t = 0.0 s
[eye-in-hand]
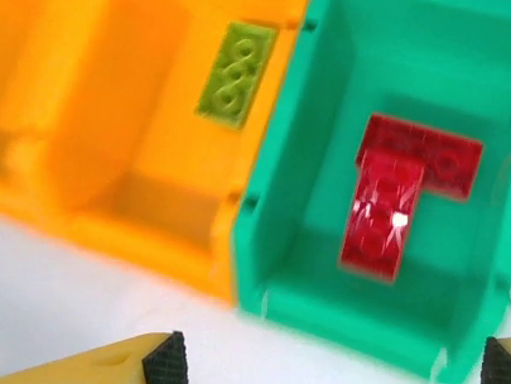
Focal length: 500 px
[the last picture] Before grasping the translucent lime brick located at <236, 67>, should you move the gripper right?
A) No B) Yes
A
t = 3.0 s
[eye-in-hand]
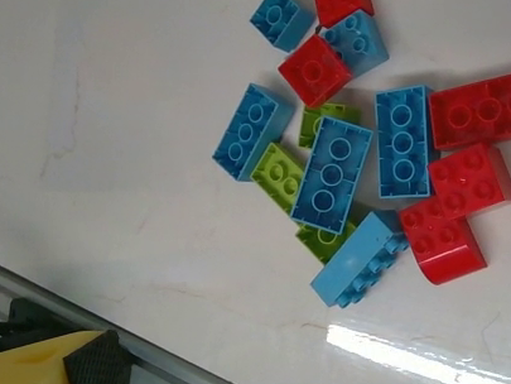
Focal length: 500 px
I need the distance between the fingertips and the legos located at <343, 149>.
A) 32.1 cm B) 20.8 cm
B
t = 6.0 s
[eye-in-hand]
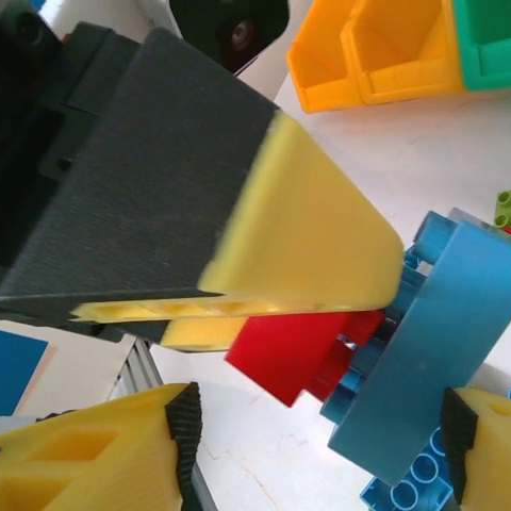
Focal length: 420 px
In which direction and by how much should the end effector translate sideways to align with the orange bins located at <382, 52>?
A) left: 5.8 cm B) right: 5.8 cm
B
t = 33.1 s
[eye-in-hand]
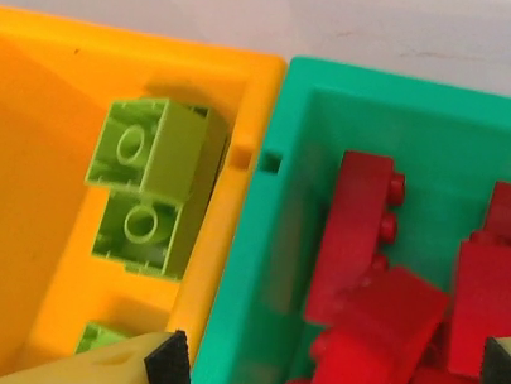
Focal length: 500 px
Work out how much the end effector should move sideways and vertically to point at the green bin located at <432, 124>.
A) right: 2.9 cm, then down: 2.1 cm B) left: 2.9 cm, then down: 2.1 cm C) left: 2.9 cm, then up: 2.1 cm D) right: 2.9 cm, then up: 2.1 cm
D
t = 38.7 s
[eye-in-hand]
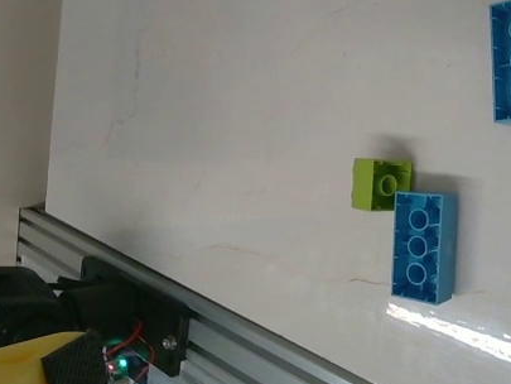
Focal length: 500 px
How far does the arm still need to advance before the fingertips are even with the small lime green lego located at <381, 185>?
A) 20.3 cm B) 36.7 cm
A
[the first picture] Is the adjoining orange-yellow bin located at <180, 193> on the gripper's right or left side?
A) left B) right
A
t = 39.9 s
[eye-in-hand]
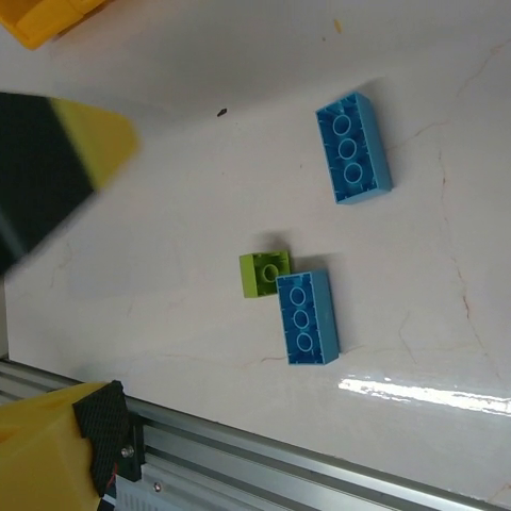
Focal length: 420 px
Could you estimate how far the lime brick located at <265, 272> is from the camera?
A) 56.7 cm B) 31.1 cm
B
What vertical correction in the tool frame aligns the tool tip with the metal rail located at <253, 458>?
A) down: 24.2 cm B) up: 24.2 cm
A
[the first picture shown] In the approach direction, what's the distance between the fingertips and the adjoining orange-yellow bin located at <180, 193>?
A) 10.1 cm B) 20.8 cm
B
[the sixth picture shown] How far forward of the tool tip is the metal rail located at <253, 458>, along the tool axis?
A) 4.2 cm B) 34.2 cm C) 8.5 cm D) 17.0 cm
D
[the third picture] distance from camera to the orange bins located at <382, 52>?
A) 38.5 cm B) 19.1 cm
A
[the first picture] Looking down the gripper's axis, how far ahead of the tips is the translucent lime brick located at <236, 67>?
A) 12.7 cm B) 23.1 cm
B
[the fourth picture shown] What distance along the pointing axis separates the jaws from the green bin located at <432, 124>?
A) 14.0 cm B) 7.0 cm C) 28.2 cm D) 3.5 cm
B
